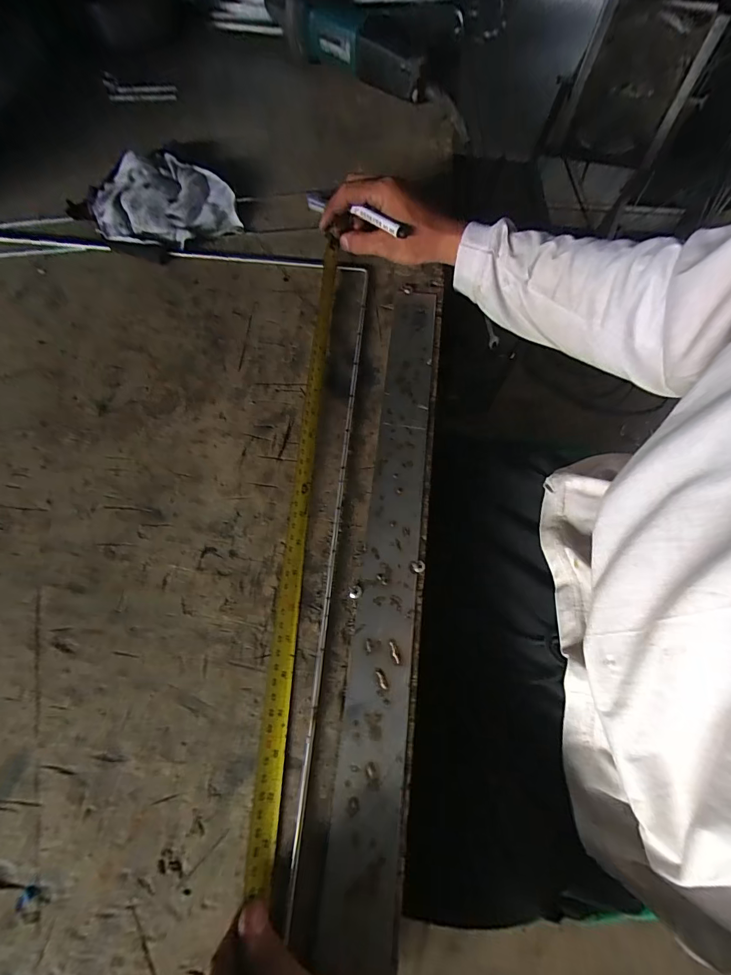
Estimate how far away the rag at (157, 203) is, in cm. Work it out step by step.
Endpoints: (88, 202), (239, 215)
Real span ≈ 18.0 cm
Span in the image = √((239 - 88)² + (215 - 202)²) = 152 px
Focal length ≈ 390 px
Distance = focal length · real span / span in the image = 390 · 18.0 / 152 = 46.2 cm
